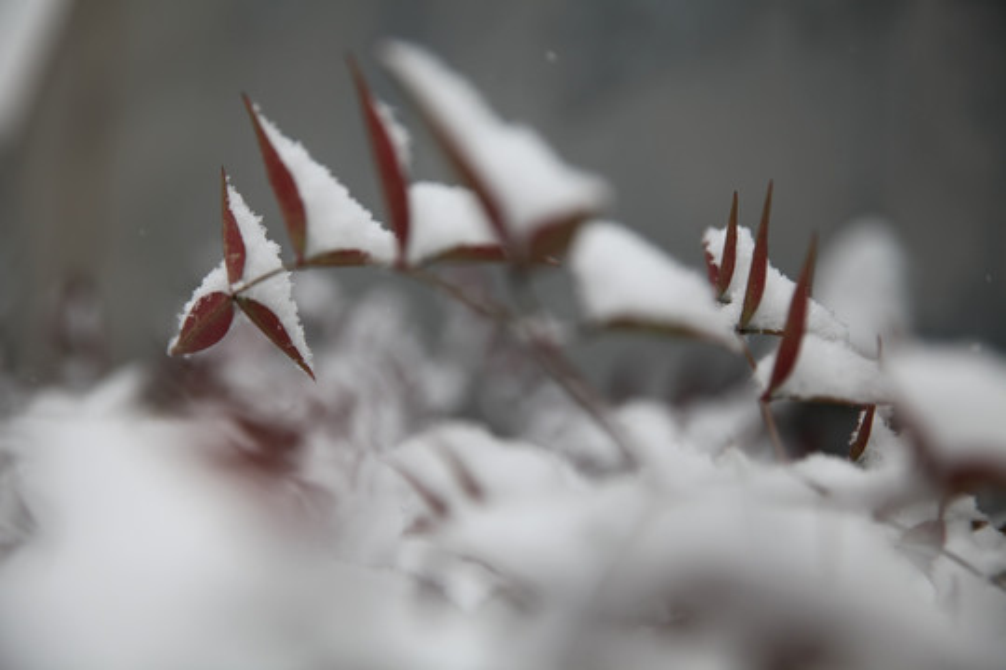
shallower of the out-of-focus red leaf at (384, 162) and pixel (174, 566)	the out-of-focus red leaf at (384, 162)
shallower of pixel (47, 512) and the white snow cap at (496, 146)	the white snow cap at (496, 146)
pixel (734, 546) range from camera	131 millimeters
pixel (507, 315) distance to camera	148 millimeters
3D dist the out-of-focus red leaf at (384, 162) to the white snow cap at (496, 146)	26 millimeters
pixel (47, 512) to pixel (734, 546) dist	165 millimeters
measured distance pixel (174, 566) to pixel (507, 315)	89 millimeters
